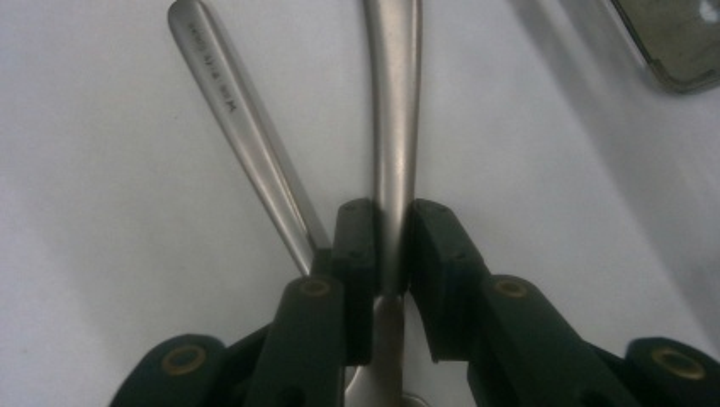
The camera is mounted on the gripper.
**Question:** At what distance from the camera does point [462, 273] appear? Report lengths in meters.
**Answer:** roughly 0.068 m

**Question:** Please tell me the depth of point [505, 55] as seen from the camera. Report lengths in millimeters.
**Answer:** roughly 109 mm

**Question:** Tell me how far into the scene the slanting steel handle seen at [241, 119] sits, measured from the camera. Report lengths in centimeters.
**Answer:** roughly 10.9 cm

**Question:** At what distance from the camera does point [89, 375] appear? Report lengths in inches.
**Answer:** roughly 4.4 in

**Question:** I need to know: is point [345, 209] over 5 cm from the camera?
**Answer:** yep

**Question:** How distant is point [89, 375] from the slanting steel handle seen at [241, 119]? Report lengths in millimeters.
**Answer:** roughly 92 mm

